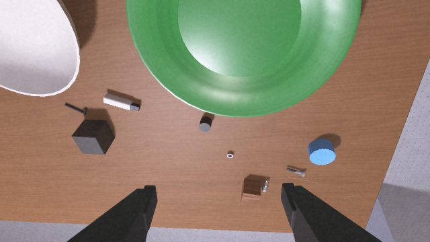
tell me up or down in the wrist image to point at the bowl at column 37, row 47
Up
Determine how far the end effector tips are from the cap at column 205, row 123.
23.7 cm
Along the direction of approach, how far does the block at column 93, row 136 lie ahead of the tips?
23.4 cm
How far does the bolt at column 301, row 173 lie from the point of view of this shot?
41.9 cm
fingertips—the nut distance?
29.7 cm
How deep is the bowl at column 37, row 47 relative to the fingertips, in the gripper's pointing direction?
23.6 cm
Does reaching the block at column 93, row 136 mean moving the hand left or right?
Left
